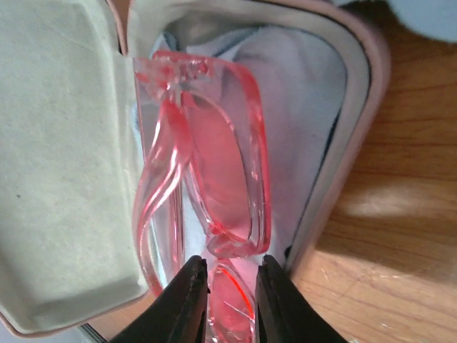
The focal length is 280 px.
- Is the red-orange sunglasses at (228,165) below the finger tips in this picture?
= no
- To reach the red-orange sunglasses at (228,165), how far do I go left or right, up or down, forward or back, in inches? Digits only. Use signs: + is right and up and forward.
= (-0.1, +1.2, +0.6)
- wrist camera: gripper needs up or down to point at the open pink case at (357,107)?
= up
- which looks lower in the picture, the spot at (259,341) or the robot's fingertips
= the spot at (259,341)
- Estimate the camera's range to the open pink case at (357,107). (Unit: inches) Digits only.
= 2.6
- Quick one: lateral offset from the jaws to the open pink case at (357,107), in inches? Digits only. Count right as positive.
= +1.1
